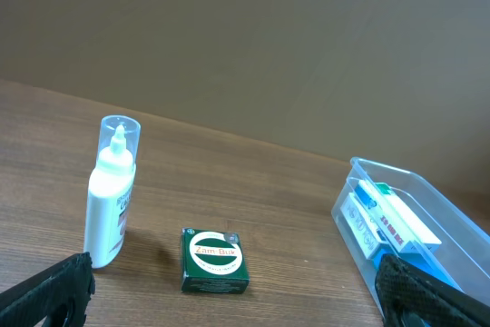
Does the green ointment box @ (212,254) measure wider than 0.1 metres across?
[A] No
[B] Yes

[A]

